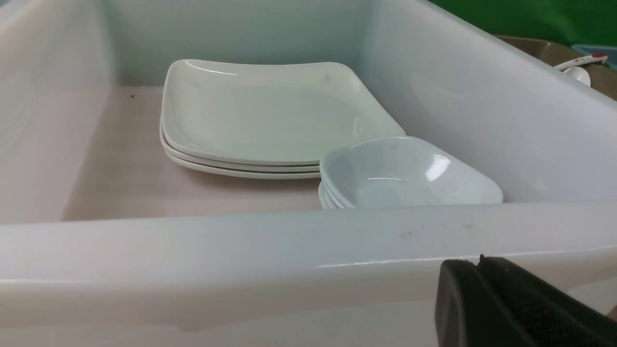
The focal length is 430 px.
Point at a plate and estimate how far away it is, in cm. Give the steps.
Pixel: (253, 114)
Edge pixels: (162, 111), (389, 116)
Size in the image = √((389 − 162)² + (116 − 111)²) = 227 px
Real size ≈ 23.5 cm
Depth = focal length × real size ÷ size in the image = 430 × 23.5 ÷ 227 = 44.5 cm
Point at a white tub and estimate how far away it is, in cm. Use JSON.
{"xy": [299, 276], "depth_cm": 13.1}
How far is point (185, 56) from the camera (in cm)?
55.2
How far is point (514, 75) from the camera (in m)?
0.337
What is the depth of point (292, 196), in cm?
39.6
